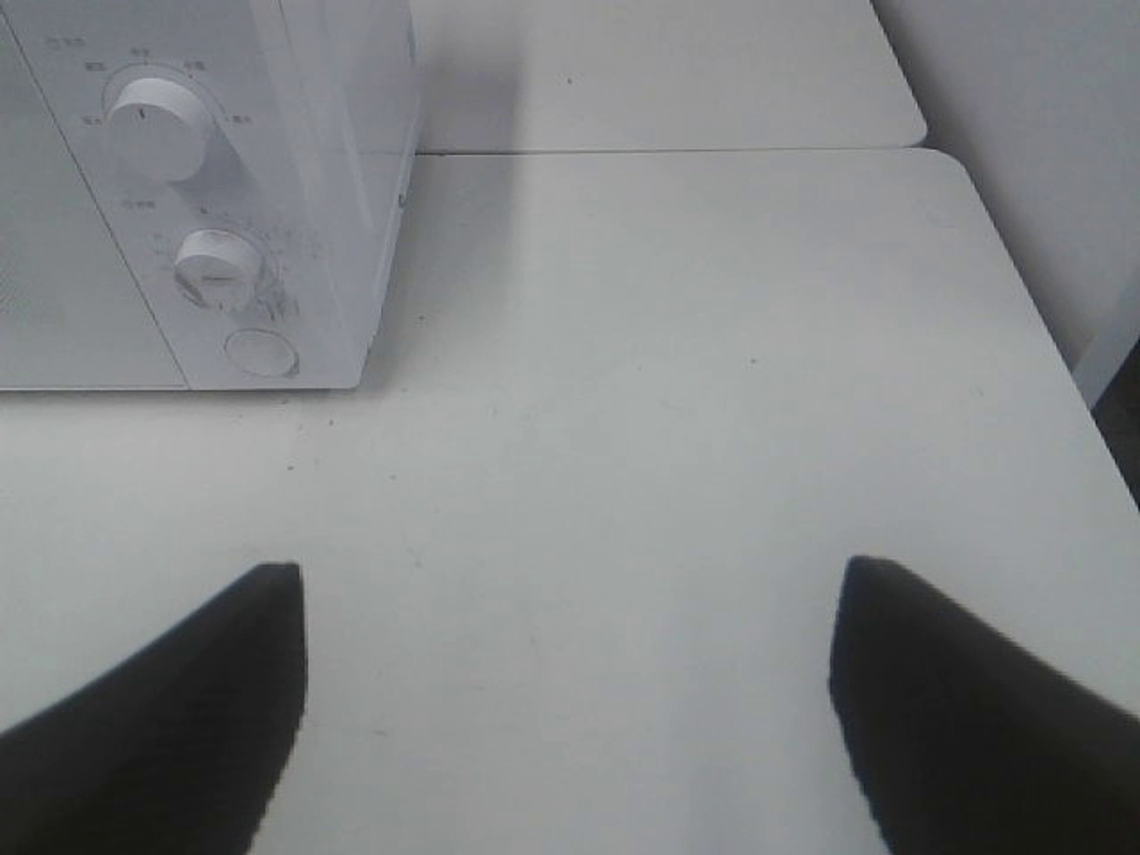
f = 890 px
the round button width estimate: 3.5 cm
